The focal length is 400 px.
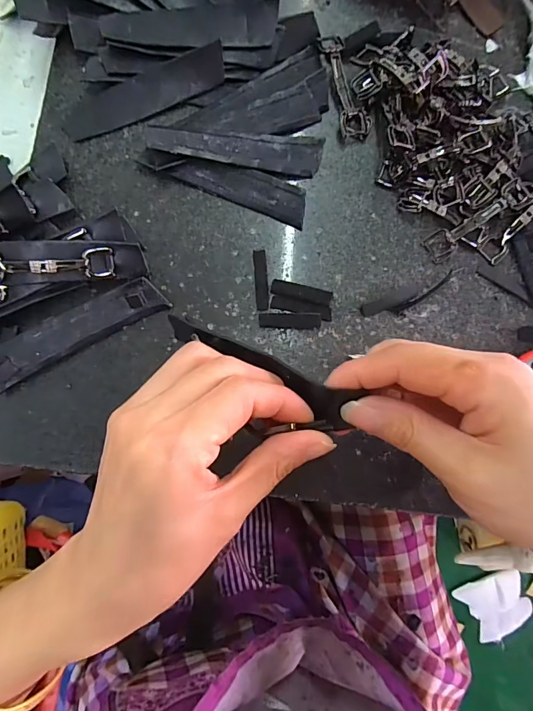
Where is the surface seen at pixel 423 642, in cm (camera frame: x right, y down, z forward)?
(13.0, 23.9, 33.1)

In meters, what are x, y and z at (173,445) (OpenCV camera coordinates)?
(-0.031, 0.030, 0.132)

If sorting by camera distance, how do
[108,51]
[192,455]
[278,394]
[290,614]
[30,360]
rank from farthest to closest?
[290,614] → [108,51] → [30,360] → [278,394] → [192,455]

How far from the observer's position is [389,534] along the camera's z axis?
343 millimetres

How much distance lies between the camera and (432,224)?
27.4 centimetres

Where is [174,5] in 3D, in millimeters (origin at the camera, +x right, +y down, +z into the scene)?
(-62, -237, 268)

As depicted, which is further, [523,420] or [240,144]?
[240,144]

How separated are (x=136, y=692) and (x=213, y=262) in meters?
0.27

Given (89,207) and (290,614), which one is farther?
(290,614)

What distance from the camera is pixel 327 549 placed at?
35.2cm

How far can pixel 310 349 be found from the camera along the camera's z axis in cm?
26.0

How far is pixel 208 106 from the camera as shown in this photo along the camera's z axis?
0.903 ft

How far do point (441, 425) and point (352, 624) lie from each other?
0.27 metres

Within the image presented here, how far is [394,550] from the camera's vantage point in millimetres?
343

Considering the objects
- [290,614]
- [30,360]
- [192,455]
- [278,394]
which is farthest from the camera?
[290,614]

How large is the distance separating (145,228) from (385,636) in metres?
0.38

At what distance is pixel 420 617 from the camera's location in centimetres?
33.7

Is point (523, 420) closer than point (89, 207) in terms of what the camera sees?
Yes

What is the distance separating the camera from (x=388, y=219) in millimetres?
274

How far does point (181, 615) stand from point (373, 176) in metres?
0.38

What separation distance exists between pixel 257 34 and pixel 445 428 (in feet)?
0.92

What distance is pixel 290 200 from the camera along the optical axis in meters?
0.27

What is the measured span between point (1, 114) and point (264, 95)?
0.655 ft
